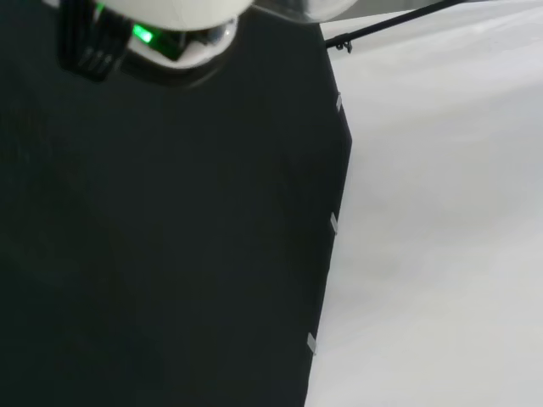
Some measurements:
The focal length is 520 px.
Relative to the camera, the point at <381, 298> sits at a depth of 892 millimeters.
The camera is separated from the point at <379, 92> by 1243 millimeters.
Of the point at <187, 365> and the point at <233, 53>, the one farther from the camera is the point at <233, 53>.
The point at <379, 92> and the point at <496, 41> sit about 280 millimeters from each other.
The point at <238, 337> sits 622 millimeters from the camera.
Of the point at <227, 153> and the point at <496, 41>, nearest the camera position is the point at <227, 153>.
